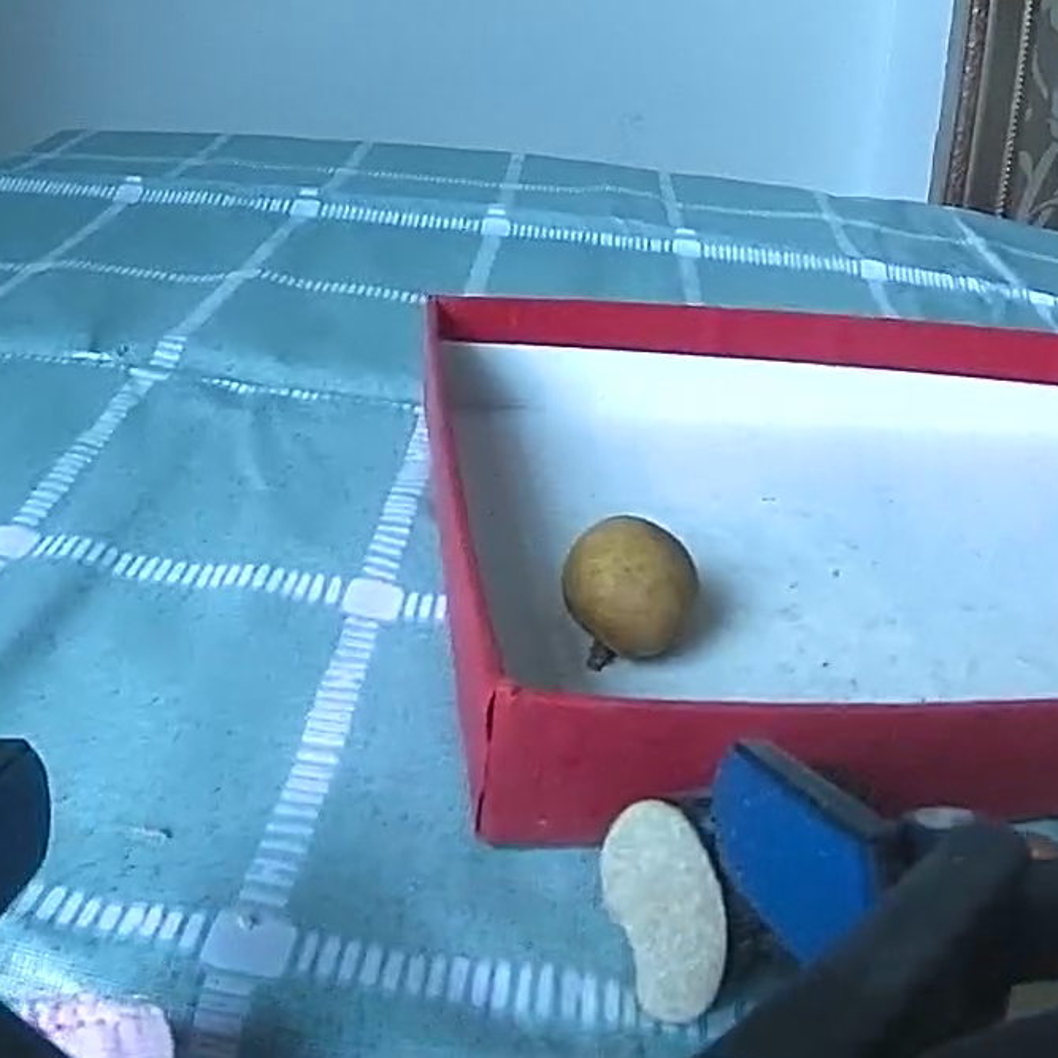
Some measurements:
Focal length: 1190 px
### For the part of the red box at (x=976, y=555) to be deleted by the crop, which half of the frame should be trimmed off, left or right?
right

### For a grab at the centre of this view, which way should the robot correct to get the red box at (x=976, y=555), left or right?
right

